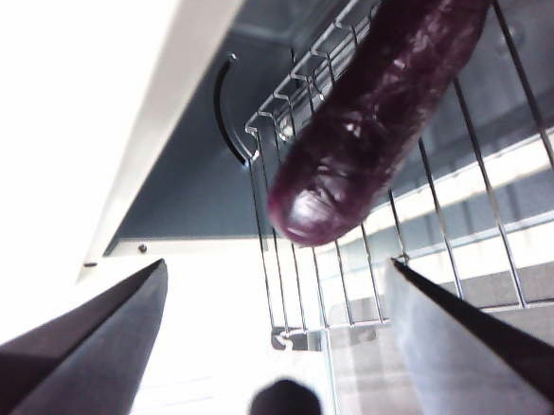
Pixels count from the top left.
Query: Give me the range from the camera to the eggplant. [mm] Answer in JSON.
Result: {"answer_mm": 143}
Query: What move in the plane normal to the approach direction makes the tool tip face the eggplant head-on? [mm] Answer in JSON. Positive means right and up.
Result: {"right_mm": 33, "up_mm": 44}
